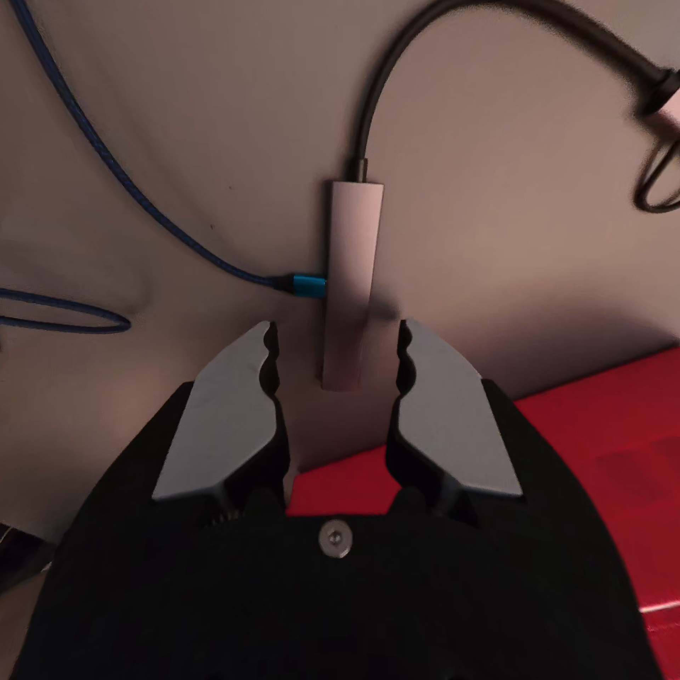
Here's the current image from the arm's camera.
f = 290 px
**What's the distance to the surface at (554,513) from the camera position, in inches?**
2

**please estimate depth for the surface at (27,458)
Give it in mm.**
183

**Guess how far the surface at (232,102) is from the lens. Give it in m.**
0.10

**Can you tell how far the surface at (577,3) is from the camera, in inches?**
4

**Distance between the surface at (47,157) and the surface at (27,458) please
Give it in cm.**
19

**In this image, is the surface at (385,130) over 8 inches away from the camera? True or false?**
false

